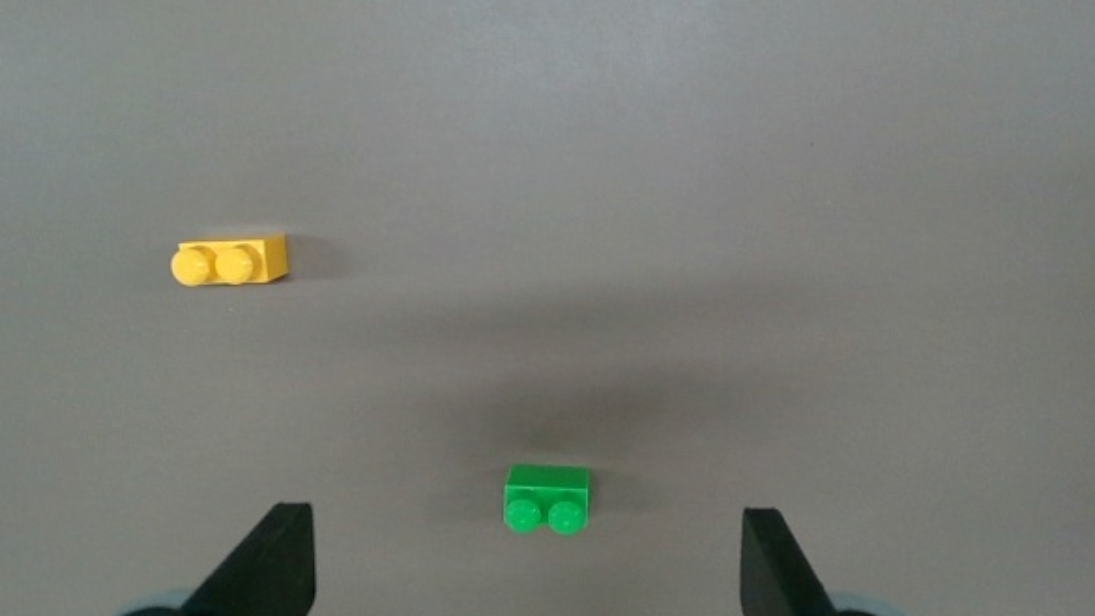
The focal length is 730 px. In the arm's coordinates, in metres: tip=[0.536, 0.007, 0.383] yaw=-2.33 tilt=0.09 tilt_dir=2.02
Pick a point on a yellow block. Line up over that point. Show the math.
Yellow block: at (257, 259)
Spot straight below the gripper: (580, 240)
Error right in the image ~ -0.228 m
Error up in the image ~ -0.003 m
Image right, in the arm's axes = (cos(yaw), sin(yaw)) = (cos(-2.33), sin(-2.33)) = (-0.688, -0.725)
Image up, in the arm's axes = (-sin(yaw), cos(yaw)) = (0.725, -0.688)
Move = error right * image right + error up * image up = -0.228 * (-0.688, -0.725) + (-0.003) * (0.725, -0.688) = (0.155, 0.167) m
Goal = tip + move = (0.536, 0.007) + (0.155, 0.167) = (0.691, 0.174) m
Length of the move = sqrt(0.155**2 + 0.167**2) = 0.228 m
Lined up before the move (within 0.02 m)? 0.228 >= 0.02, so no
